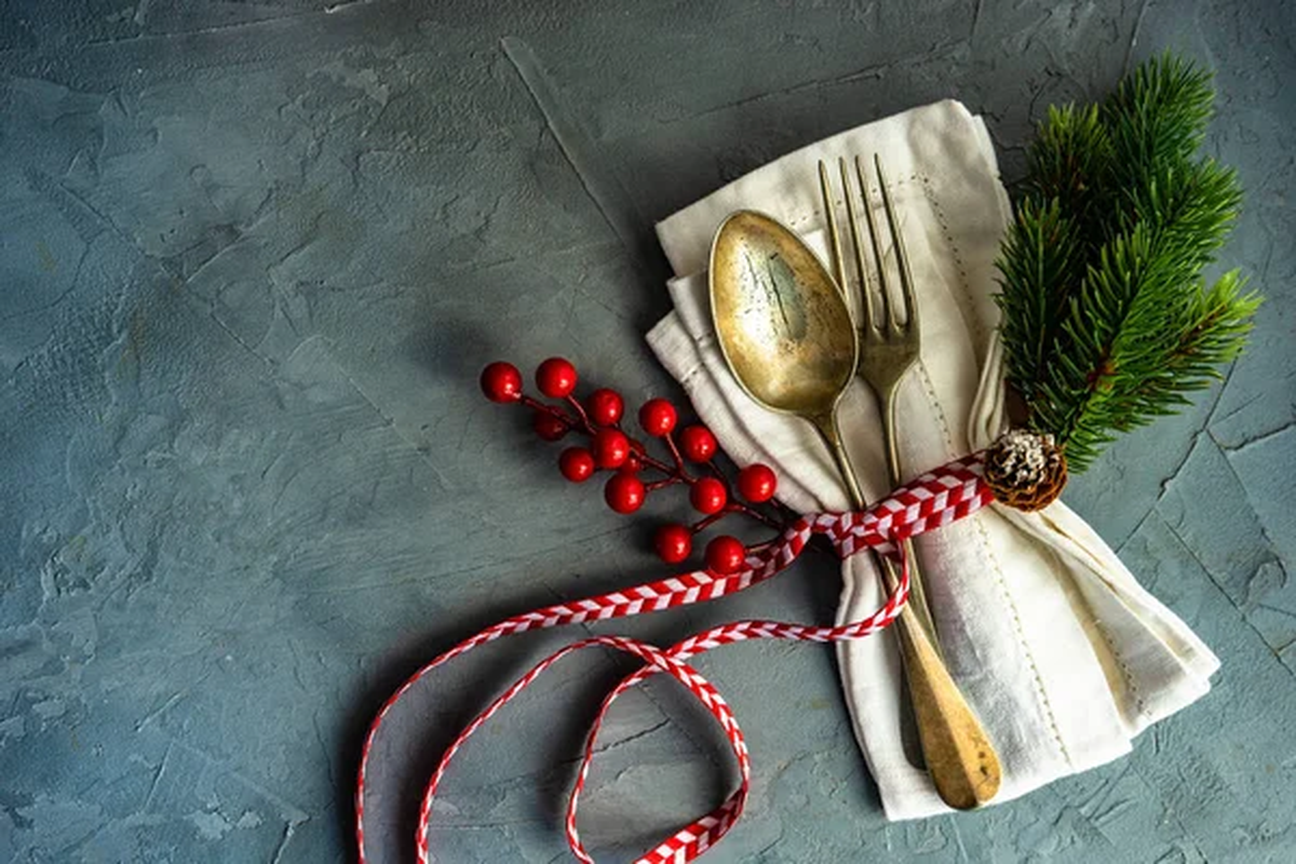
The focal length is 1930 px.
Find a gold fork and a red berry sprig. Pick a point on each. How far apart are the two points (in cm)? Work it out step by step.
Gold fork: at (884, 370), depth ≈ 62.3 cm
Red berry sprig: at (640, 461), depth ≈ 62.8 cm
Offset in the image plane ≈ 8.4 cm
Depth offset = 62.8 - 62.3 = 0.5 cm
Distance = sqrt(offset in the image plane^2 + depth offset^2) = sqrt(8.4^2 + 0.5^2) = 8.4 cm
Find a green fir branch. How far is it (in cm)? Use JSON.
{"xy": [1122, 264], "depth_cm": 56.9}
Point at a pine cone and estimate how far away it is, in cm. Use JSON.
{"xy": [1024, 469], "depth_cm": 58.4}
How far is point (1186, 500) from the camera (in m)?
0.649
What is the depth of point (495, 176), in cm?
64.8
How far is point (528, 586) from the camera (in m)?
0.640
